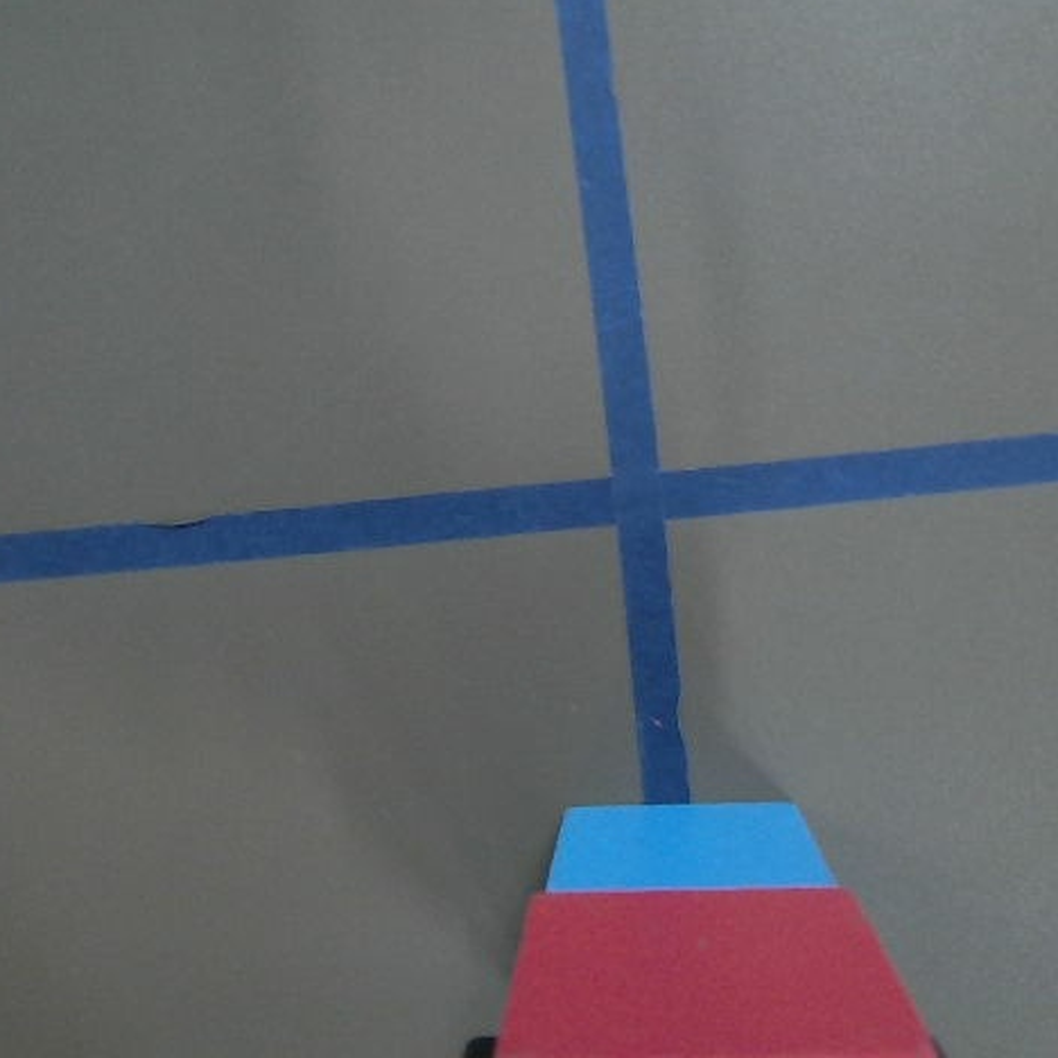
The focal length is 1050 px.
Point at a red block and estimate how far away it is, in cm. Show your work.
Location: (713, 970)
Endpoints: (516, 973), (896, 973)
Size in the image = 896 − 516 = 380 px
True size ≈ 5.1 cm
Distance = focal length × true size / size in the image = 1050 × 5.1 / 380 = 14.1 cm
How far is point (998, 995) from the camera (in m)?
0.221
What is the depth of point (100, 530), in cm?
22.2
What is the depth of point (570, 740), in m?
0.221
